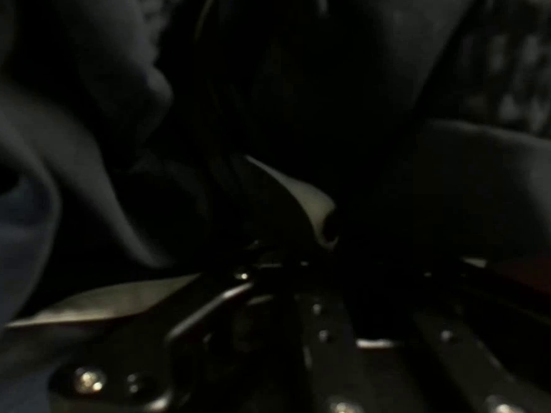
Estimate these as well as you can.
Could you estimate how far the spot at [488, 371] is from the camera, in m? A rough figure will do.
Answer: 0.08 meters.
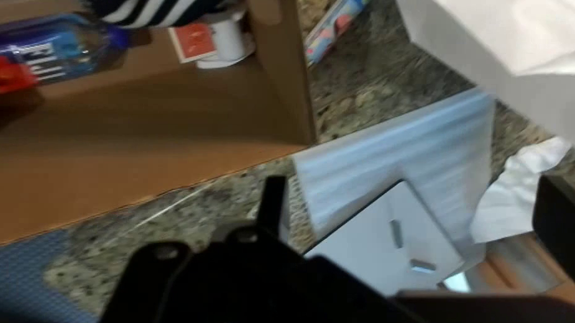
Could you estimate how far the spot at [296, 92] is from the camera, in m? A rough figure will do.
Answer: 0.42 meters.
